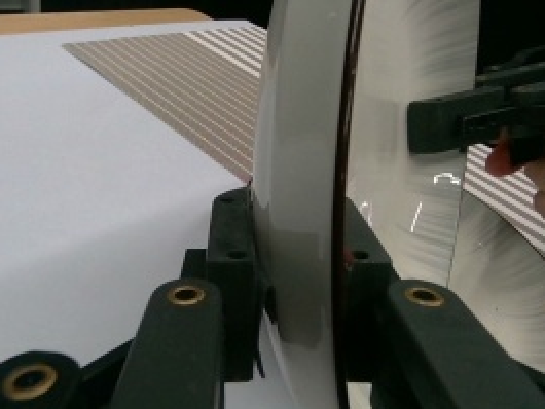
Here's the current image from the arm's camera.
Find the distance between the spot at [469, 70] and the camera. approximately 8.2 in
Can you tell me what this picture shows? A black gripper holds a pale, glossy dish-like object over a white surface, with a striped patch behind it and a bit of someone's hand at the right.
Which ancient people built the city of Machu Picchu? The Inca
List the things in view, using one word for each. Gripper, dish, stripes, table, fingers
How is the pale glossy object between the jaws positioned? Upright, on its edge
does the spot at [77, 136] exceed 4.6 in in distance from the camera yep
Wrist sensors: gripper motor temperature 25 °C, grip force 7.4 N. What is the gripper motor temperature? The gripper motor temperature is 25 °C.
depth check: the point located at [303, 114] vs the spot at [149, 124], which is farther the spot at [149, 124]
